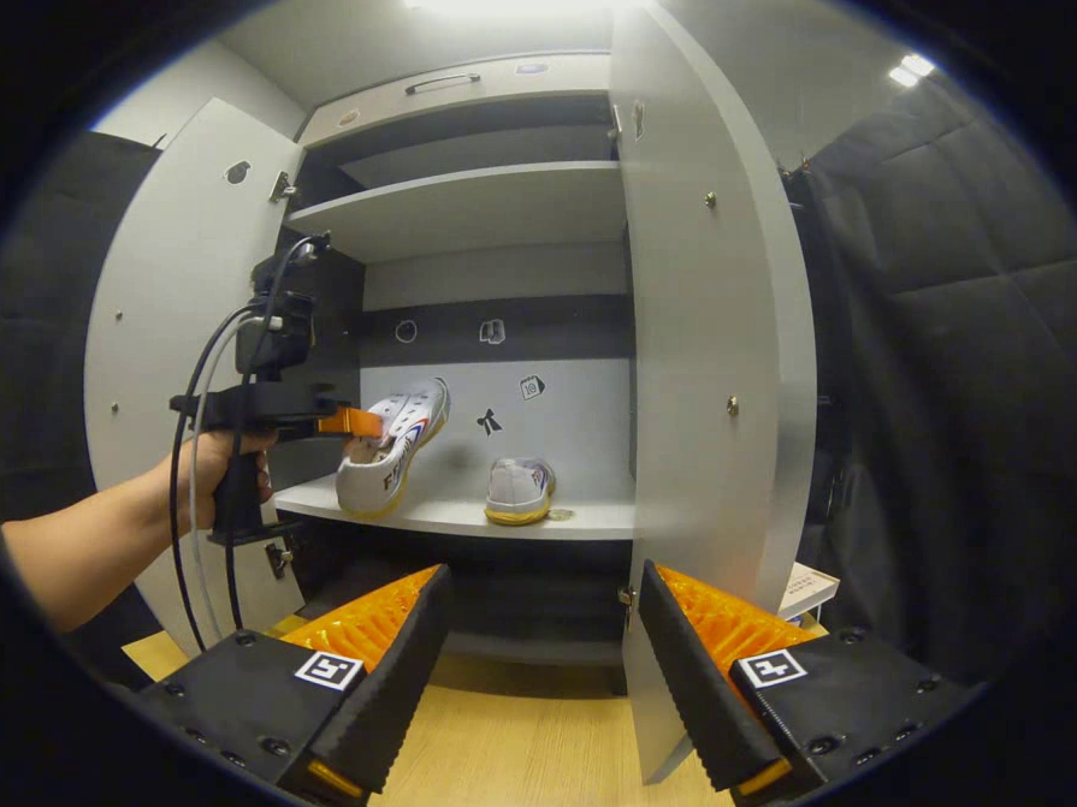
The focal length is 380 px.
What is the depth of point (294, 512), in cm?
43.0
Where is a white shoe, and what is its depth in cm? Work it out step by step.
Position in the image: (520, 473)
Endpoints: (489, 491), (551, 491)
Size in the image = 551 - 489 = 62 px
Real size ≈ 6.5 cm
Distance = focal length * real size / size in the image = 380 * 6.5 / 62 = 39.8 cm
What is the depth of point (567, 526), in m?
0.371
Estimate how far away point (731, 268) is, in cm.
12.3
